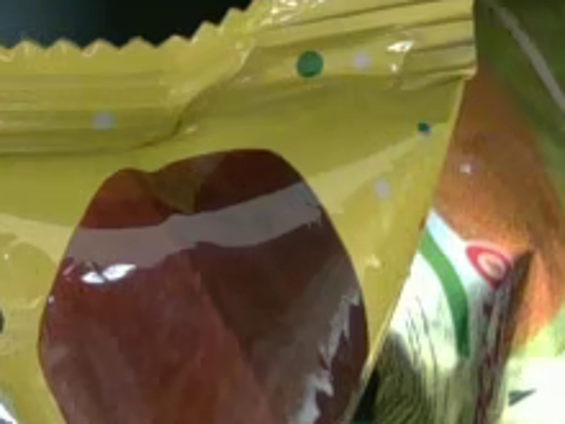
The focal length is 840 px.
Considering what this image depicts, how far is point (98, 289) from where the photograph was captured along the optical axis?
69 millimetres

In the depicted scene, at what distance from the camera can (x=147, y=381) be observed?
0.067 metres

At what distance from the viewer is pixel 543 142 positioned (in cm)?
12.0

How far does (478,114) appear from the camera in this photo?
0.118 meters

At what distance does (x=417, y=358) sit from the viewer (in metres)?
0.121

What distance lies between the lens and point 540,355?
0.121 meters

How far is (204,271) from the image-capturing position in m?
0.070

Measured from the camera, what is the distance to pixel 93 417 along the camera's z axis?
0.066 meters

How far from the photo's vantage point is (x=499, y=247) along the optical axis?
119 mm
